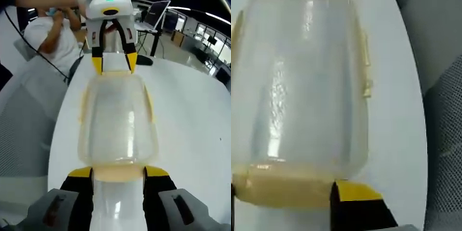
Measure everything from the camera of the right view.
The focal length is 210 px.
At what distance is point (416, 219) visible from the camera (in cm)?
21.8

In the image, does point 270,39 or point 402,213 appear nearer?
point 270,39

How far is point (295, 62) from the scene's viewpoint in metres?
0.18

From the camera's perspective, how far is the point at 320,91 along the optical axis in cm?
18.7

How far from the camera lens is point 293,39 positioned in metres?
0.18

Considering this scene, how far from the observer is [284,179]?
0.356ft

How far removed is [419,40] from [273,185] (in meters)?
0.32

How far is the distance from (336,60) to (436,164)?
0.647 ft

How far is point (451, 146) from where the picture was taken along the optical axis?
0.827ft

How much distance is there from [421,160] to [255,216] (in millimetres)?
203

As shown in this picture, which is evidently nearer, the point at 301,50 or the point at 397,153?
the point at 301,50

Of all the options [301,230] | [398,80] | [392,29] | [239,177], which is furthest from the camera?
[392,29]

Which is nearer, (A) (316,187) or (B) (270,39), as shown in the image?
(A) (316,187)

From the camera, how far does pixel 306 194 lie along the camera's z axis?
0.371 ft

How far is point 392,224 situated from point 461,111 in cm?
22.8

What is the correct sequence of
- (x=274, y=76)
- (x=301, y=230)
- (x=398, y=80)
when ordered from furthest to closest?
(x=398, y=80), (x=301, y=230), (x=274, y=76)

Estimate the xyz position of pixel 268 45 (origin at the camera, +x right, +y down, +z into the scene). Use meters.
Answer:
(-0.073, -0.067, 0.177)

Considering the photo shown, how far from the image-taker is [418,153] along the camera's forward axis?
0.806 ft

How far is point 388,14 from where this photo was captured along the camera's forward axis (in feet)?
1.05

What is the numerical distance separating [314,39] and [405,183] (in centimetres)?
19.2

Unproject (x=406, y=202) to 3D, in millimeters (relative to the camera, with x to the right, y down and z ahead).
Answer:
(77, 104, 224)

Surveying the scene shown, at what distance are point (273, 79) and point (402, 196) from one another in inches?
7.66

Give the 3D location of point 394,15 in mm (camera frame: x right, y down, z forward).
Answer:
(93, -168, 322)
